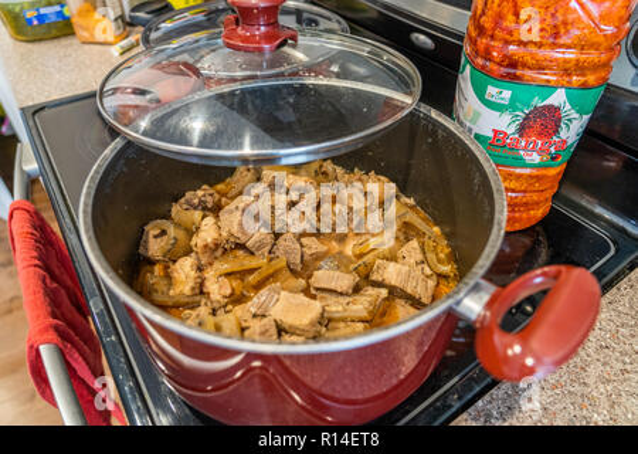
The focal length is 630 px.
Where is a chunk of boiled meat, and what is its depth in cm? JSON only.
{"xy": [353, 304], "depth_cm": 44.7}
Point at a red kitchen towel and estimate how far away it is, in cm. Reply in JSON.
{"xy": [57, 311], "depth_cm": 53.0}
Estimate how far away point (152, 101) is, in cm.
45.6
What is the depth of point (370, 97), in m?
0.463
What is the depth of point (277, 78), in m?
0.463
